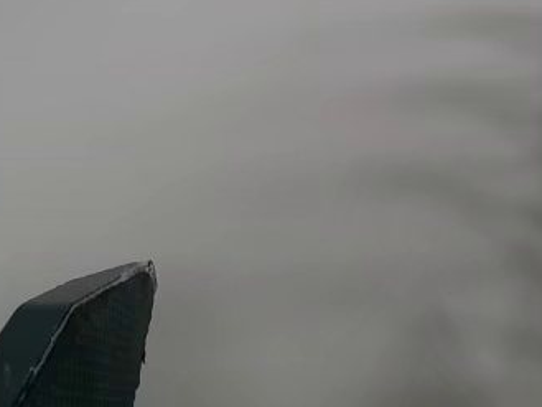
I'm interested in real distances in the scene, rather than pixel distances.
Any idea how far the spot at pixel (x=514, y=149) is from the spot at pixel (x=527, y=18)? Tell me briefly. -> Around 64 millimeters, point to point.
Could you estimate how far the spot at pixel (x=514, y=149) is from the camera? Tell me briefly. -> 179 millimeters.
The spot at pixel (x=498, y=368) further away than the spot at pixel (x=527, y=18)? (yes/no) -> no
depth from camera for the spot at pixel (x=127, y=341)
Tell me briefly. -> Close to 92 millimeters.
